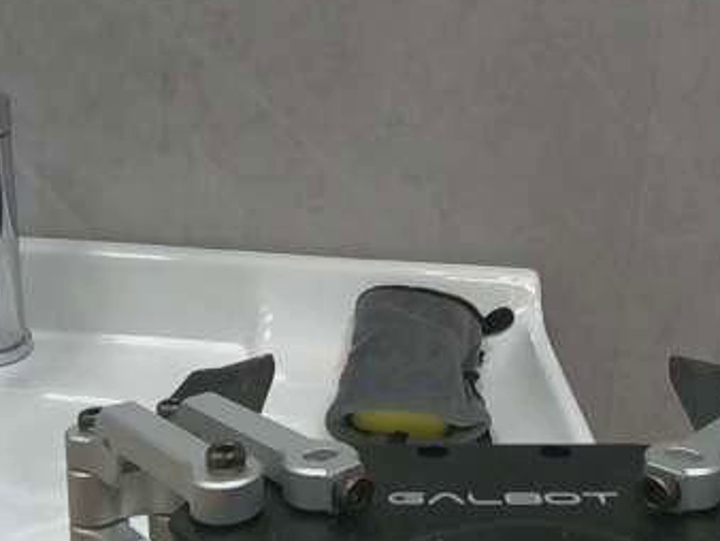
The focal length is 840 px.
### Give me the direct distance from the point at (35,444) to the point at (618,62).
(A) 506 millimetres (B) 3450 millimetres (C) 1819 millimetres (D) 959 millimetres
(A) 506 millimetres

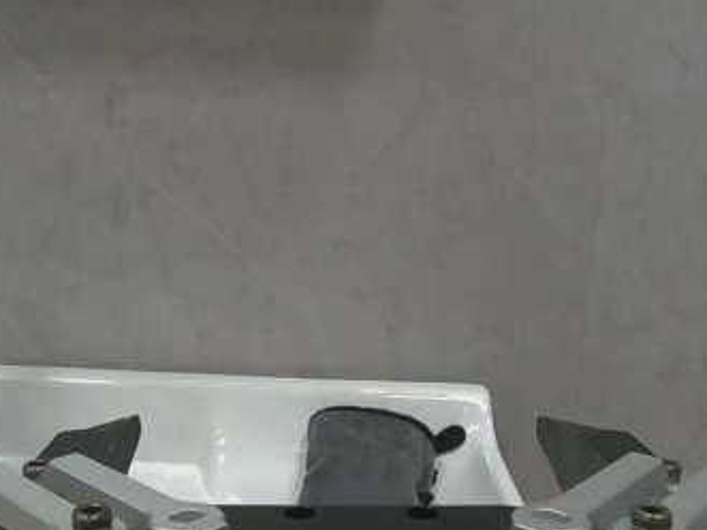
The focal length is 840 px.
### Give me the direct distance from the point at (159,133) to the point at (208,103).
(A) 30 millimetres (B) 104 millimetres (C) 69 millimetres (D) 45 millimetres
(D) 45 millimetres

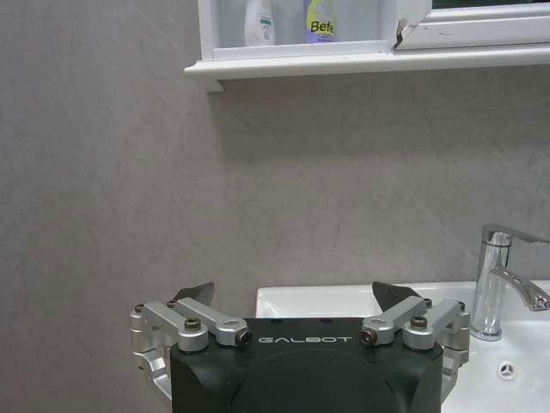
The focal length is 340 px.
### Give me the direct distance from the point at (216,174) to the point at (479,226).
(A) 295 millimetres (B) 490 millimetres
(B) 490 millimetres

